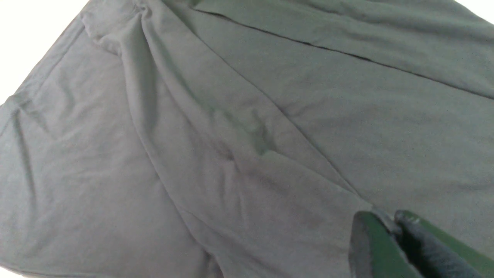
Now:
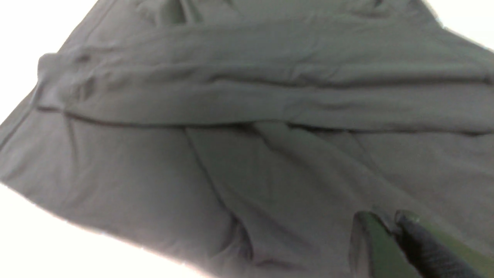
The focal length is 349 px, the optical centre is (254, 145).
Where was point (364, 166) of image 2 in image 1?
[338, 185]
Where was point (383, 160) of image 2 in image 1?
[357, 178]
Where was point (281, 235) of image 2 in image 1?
[258, 267]
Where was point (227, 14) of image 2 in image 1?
[190, 45]
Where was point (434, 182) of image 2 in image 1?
[411, 196]
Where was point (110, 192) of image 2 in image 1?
[71, 237]
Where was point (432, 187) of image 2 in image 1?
[410, 201]
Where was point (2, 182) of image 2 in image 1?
out of view
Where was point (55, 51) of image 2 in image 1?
[15, 94]
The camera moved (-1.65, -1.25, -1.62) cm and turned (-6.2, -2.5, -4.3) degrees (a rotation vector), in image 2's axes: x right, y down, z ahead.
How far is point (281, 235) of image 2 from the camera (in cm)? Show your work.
Match in image 1: (258, 267)
Lens distortion: small
Corrected for the turn = (258, 267) rotated by (6.2, 2.5, 4.3) degrees = (265, 227)
Parallax in x = 265 − 281 = -16 px
Pixels from centre = 265 − 254 = 11 px
Depth = (focal length × move right − pixels from centre × move ahead) ÷ parallax = (349 × (-1.65) − 11 × (-1.62)) ÷ (-16) = (-575.85 − (-17.82)) ÷ (-16) = -558.03 ÷ (-16) = 34.9 cm
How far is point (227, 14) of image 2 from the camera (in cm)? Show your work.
Match in image 1: (190, 45)
Lens distortion: small
Corrected for the turn = (190, 45) rotated by (6.2, 2.5, 4.3) degrees = (213, -1)
Parallax in y = -1 − 14 = -15 px
Pixels from centre = -1 − 145 = -146 px
Depth = (focal length × move down − pixels from centre × move ahead) ÷ parallax = (349 × (-1.25) − (-146) × (-1.62)) ÷ (-15) = (-436.25 − 236.52) ÷ (-15) = -672.77 ÷ (-15) = 44.9 cm
